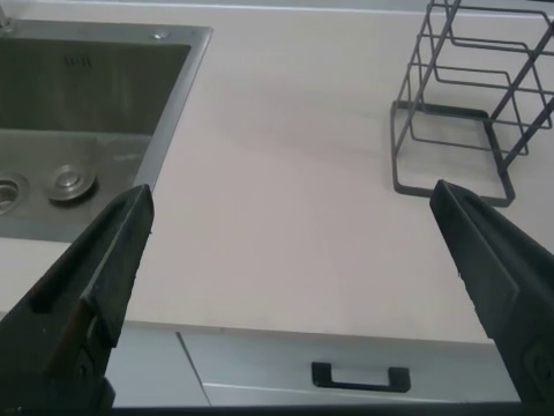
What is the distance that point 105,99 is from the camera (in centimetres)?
64.8

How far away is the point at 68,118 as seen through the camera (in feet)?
2.21

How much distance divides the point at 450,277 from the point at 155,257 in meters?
0.26

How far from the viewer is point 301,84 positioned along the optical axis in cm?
51.9

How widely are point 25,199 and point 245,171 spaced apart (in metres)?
0.44

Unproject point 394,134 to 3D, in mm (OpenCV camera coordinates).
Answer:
(138, -87, 447)

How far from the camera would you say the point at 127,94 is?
2.093 feet

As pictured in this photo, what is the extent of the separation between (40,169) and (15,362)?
27.14 inches

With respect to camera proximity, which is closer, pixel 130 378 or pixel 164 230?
pixel 164 230

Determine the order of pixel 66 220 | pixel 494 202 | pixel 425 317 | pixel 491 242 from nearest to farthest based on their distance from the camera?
pixel 491 242, pixel 425 317, pixel 494 202, pixel 66 220

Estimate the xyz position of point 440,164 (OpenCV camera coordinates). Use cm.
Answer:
(18.1, -4.8, 42.0)

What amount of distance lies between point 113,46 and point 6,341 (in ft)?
2.05

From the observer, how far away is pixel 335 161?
416mm

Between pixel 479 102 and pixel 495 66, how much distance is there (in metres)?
0.13

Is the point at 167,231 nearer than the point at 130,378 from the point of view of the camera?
Yes

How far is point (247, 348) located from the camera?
34.4 centimetres

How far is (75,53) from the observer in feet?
1.96

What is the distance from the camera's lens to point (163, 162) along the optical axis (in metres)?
0.40

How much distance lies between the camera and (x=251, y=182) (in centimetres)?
38.7

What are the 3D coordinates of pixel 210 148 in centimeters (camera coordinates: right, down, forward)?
(-7.4, -6.7, 42.1)

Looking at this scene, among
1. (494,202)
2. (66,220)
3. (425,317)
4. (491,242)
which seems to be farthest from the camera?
(66,220)

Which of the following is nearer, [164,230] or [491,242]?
[491,242]

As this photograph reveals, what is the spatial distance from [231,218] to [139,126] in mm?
415
